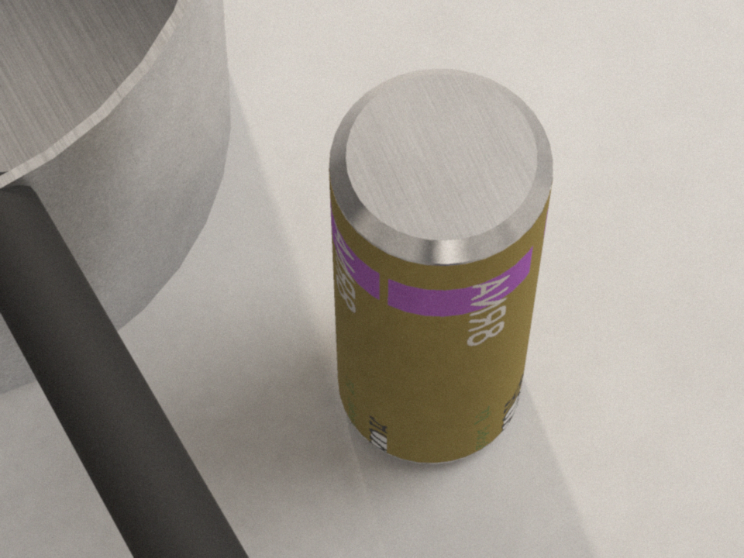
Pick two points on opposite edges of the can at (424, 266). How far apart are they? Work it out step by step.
Real size ≈ 5.2 cm
Edges: (332, 266), (539, 266)
Size in pixels = 539 − 332 = 207 px
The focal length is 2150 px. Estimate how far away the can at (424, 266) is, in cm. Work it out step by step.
Depth = focal length × real size / size in pixels = 2150 × 5.2 / 207 = 54.0 cm
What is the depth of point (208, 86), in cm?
59.8
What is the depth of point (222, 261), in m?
0.643
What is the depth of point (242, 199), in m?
0.652
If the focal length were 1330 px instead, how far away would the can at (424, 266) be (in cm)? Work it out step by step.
Depth = focal length × real size / size in pixels = 1330 × 5.2 / 207 = 33.4 cm
